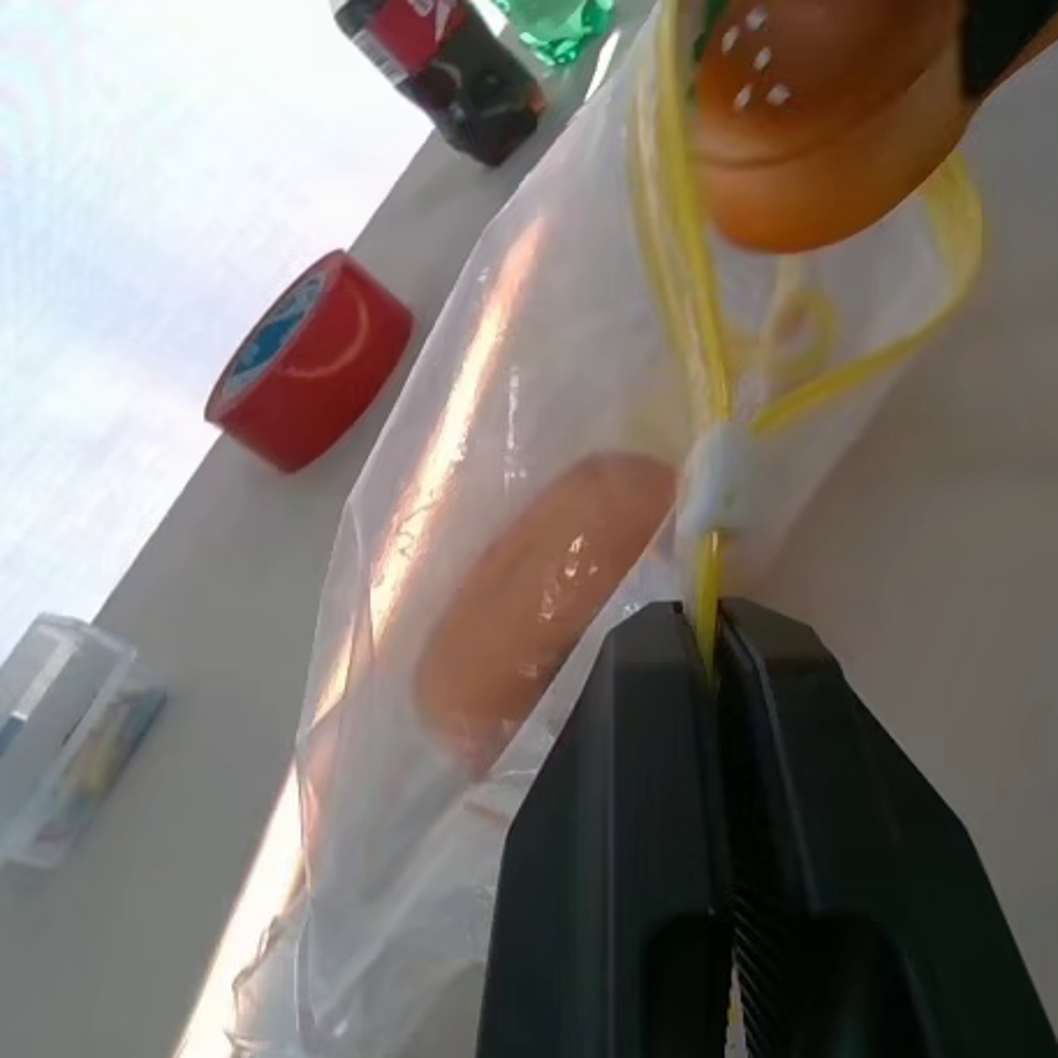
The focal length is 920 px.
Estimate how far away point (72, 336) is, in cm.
75.2
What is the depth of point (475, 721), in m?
0.20
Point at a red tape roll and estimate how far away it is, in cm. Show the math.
Position in the image: (311, 366)
Endpoints: (248, 445), (378, 282)
Size in pixels = √((378 - 248)² + (445 - 282)²) = 208 px
True size ≈ 10.5 cm
Depth = focal length · true size / size in pixels = 920 · 10.5 / 208 = 46.4 cm
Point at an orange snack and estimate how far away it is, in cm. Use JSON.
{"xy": [531, 596], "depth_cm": 20.1}
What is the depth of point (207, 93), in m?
0.79
